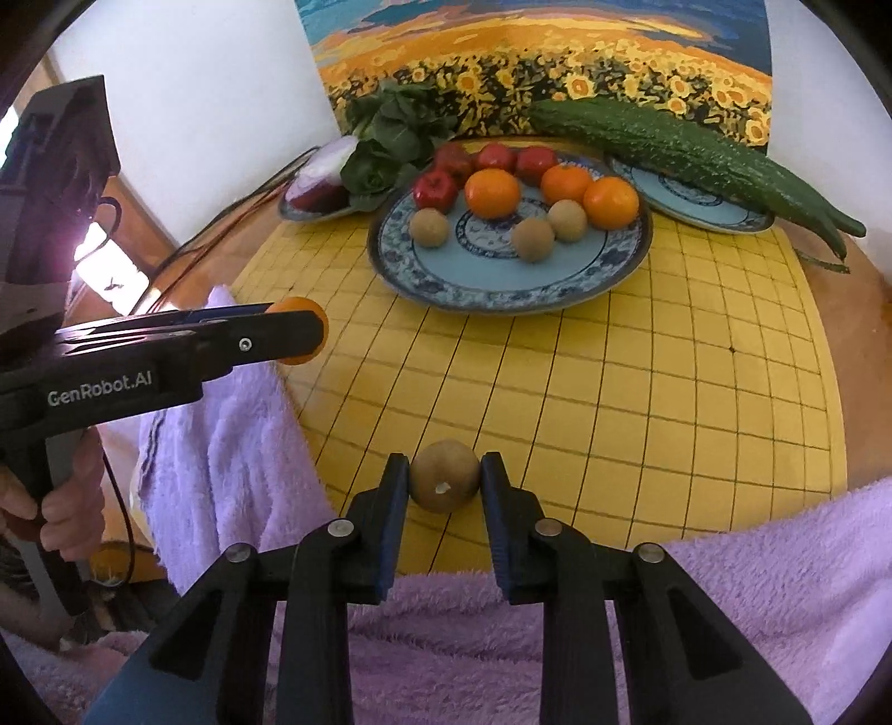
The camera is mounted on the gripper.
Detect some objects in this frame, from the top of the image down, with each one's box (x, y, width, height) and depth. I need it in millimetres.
1. green leafy vegetable: [341, 78, 116, 133], 226 mm
2. red apple: [476, 142, 40, 31], 202 mm
3. red apple: [434, 142, 41, 46], 207 mm
4. red apple: [516, 146, 43, 41], 194 mm
5. blue patterned plate: [368, 154, 284, 161], 184 mm
6. blue patterned plate: [608, 158, 166, 76], 175 mm
7. red apple: [413, 169, 46, 45], 200 mm
8. yellow grid mat: [232, 214, 614, 359], 125 mm

